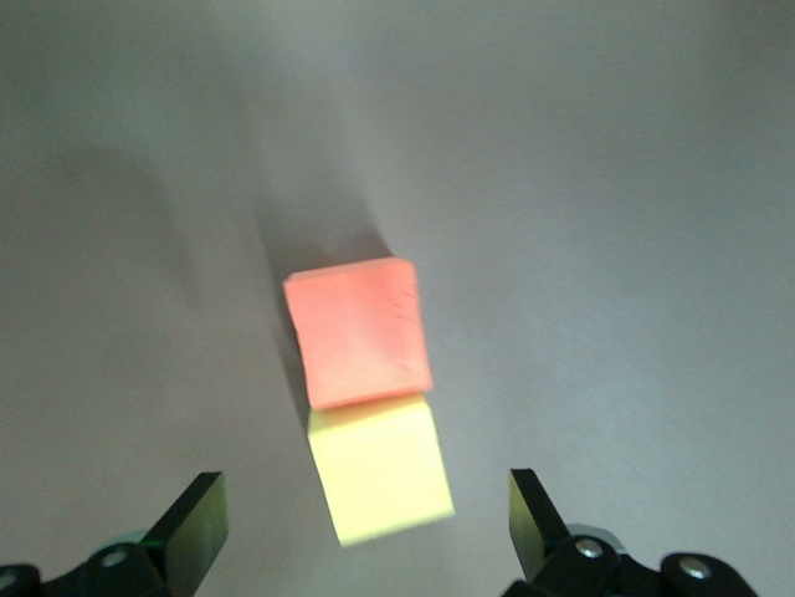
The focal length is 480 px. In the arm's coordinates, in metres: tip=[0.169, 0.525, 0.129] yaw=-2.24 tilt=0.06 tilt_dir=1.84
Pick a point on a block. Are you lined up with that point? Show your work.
Block: at (354, 314)
Going straight down, the gripper lands at: (382, 397)
Error right in the picture ≈ -0.013 m
Error up in the picture ≈ 0.042 m
Picture right, in the arm's axes = (cos(yaw), sin(yaw)) = (cos(-2.24), sin(-2.24)) = (-0.620, -0.784)
Picture up, in the arm's axes = (-sin(yaw), cos(yaw)) = (0.784, -0.620)
Move = error right × picture right + error up × picture up = -0.013 × (-0.620, -0.784) + 0.042 × (0.784, -0.620) = (0.041, -0.016) m
Target = tip + move = (0.169, 0.525) + (0.041, -0.016) = (0.210, 0.509) m
Distance to move = √(0.041² + (-0.016)²) = 0.044 m
Lined up (within 0.02 m)? 0.044 ≥ 0.02, so no
